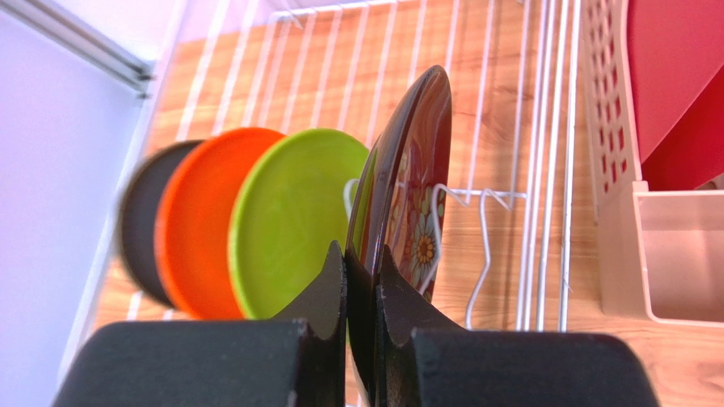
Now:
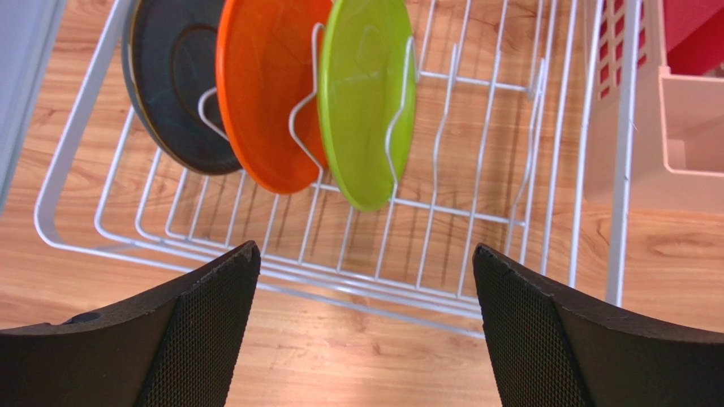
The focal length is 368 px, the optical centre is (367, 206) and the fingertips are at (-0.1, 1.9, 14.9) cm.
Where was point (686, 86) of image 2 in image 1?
[668, 201]
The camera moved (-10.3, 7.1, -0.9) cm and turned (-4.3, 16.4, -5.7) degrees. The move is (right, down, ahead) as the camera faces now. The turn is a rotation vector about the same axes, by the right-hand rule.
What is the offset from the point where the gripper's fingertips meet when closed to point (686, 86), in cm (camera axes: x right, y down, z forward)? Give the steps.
Same point in image 1: (668, 201)
Lens distortion: small
Corrected for the turn = (668, 201) rotated by (4.3, -16.4, 5.7) degrees = (523, 197)
Shift in x = 523 - 686 = -163 px
Pixels from centre = 523 - 367 = 156 px
Depth = (focal length * move right - pixels from centre * move ahead) / shift = (368 * (-10.3) - 156 * (-0.9)) / (-163) = (-3790.4 - (-140.4)) / (-163) = -3650 / (-163) = 22.4 cm
Right of the camera ≈ 19.7 cm
Down from the camera ≈ -7.5 cm
From the fingertips = (right, down, depth) - fingertips = (19.7, -7.5, 22.4) - (-0.1, 1.9, 14.9) = (19.8, -9.4, 7.5) cm
Between the fingers? no
